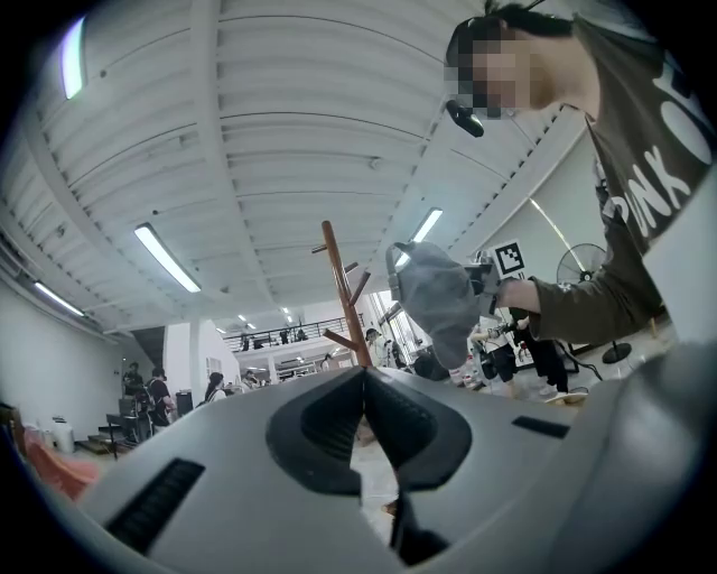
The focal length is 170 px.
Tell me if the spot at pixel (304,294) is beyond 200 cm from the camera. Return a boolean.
true
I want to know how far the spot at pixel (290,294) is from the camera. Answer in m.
3.150 m
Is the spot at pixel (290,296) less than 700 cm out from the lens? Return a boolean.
true
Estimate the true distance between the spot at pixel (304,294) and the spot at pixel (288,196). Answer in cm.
206.0 cm
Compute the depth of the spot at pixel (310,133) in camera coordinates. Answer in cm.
106.6 cm
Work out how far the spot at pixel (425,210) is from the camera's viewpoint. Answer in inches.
88.6 in
